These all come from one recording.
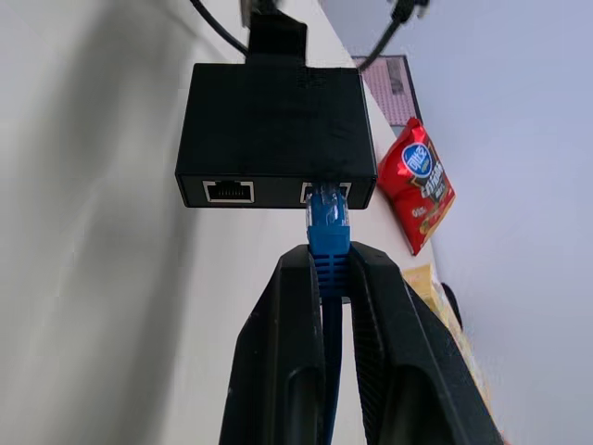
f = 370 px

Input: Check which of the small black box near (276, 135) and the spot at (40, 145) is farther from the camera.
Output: The spot at (40, 145).
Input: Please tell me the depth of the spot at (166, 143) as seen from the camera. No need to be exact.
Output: 8 in.
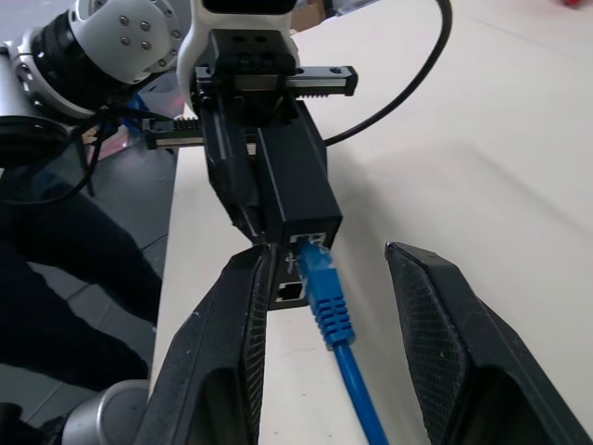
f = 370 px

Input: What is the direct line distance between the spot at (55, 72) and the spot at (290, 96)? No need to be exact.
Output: 6 in.
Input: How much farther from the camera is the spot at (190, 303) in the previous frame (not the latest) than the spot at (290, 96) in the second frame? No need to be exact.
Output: 1 in.
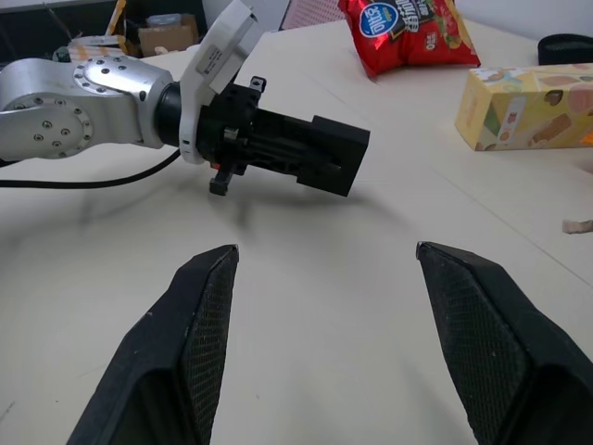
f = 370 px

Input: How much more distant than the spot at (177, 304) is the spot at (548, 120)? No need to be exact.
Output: 10 in.
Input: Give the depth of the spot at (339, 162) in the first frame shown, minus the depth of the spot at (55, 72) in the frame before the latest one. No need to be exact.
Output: -4 in.
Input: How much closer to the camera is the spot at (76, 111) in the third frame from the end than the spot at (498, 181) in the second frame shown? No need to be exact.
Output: 3 in.
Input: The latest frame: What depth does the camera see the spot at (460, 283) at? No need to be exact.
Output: 3 in.
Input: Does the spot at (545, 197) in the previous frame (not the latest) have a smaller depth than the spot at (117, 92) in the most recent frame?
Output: Yes.
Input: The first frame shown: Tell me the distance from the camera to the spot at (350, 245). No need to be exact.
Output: 4 in.
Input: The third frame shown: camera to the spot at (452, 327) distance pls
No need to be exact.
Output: 3 in.
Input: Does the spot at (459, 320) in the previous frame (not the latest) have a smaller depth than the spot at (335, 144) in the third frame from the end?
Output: Yes.
